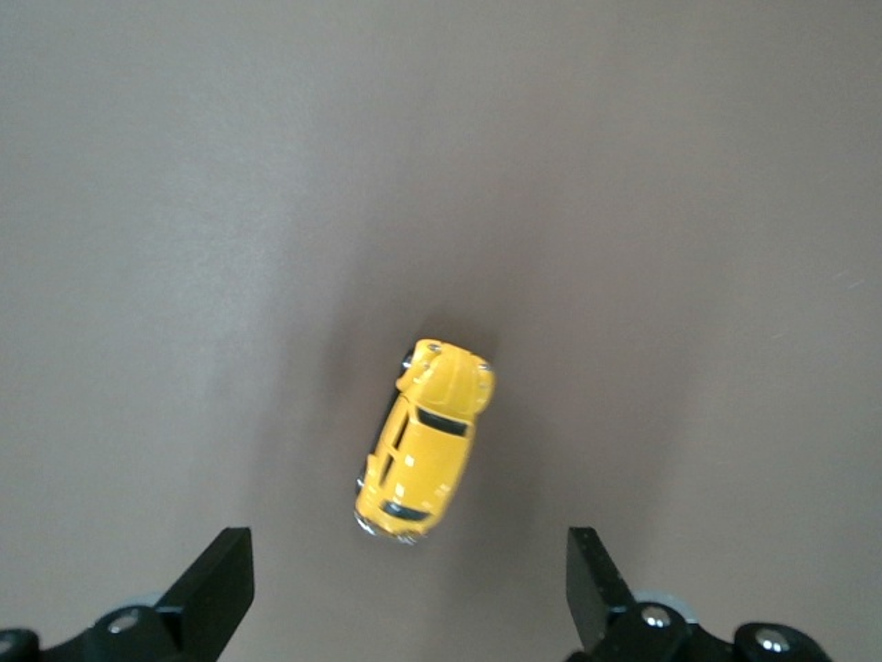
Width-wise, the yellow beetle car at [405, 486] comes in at 0.048 meters.
